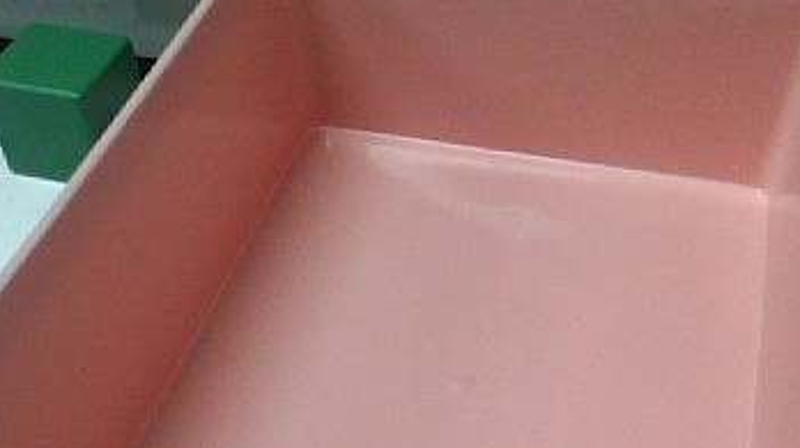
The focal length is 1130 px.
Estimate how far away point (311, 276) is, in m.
0.469
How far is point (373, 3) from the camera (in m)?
0.486
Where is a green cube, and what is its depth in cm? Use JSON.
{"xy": [58, 81], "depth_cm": 48.0}
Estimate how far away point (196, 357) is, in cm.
43.6
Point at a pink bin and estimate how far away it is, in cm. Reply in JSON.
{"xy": [437, 290], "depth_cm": 46.6}
